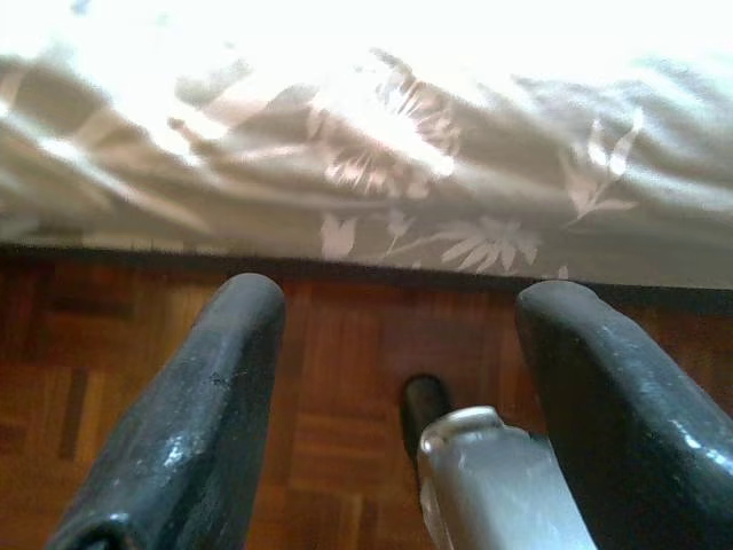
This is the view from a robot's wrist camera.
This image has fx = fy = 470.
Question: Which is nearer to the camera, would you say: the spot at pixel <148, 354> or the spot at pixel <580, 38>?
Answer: spot at pixel <580, 38>

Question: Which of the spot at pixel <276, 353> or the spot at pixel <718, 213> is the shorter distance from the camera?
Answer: spot at pixel <276, 353>

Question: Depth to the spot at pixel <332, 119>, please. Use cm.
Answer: 26.5

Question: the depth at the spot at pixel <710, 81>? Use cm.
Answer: 25.1

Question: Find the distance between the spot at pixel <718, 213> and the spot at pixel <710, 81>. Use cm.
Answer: 7.4

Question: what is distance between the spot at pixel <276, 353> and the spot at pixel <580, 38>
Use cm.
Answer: 26.2

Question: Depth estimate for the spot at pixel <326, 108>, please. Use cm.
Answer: 26.4

